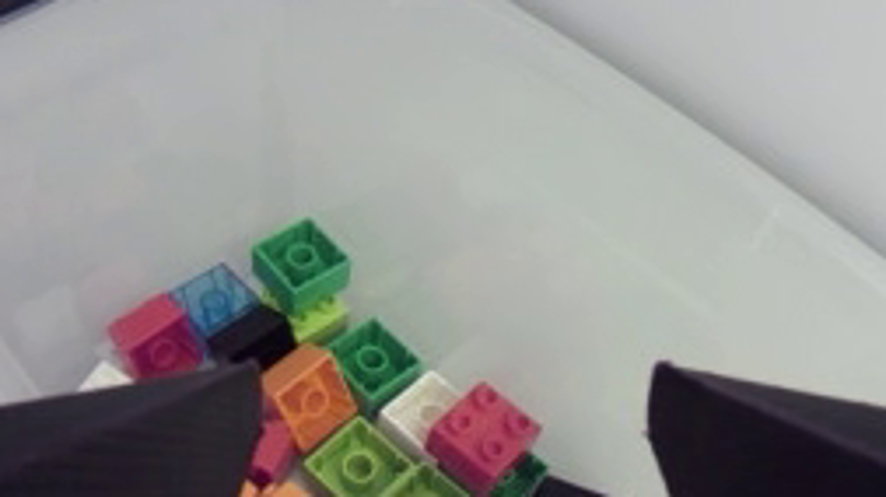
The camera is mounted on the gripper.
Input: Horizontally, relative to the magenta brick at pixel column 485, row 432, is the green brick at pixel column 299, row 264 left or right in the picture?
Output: left
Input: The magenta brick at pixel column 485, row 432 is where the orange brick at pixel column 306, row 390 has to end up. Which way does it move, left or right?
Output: right
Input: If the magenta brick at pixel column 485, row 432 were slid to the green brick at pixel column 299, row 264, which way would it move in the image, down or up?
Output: up
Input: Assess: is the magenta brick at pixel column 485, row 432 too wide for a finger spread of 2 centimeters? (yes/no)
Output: Yes.
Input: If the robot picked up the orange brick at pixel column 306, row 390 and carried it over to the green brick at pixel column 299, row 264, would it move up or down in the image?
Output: up
